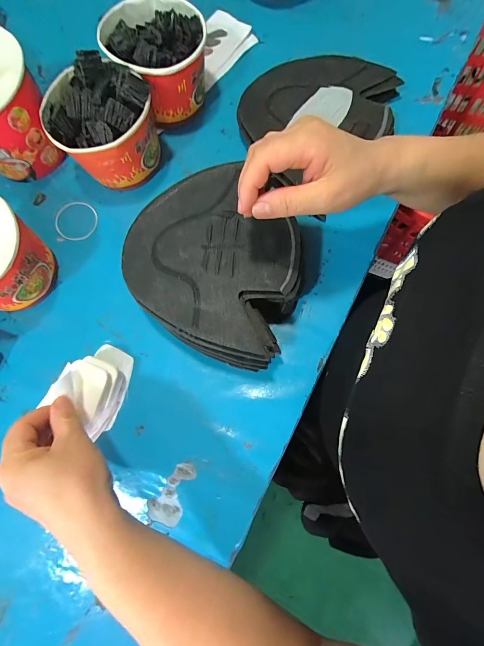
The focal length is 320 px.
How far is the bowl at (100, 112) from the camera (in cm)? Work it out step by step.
Edges: (55, 79), (159, 165)
Actual size ~ 15.9 cm
Apparent size = sqrt((159 - 55)**2 + (165 - 79)**2) = 135 px
Distance = focal length * actual size / apparent size = 320 * 15.9 / 135 = 37.7 cm
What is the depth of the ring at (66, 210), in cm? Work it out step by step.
Edges: (54, 221), (98, 221)
Actual size ~ 5.6 cm
Apparent size = 98 - 54 = 44 px
Distance = focal length * actual size / apparent size = 320 * 5.6 / 44 = 40.7 cm
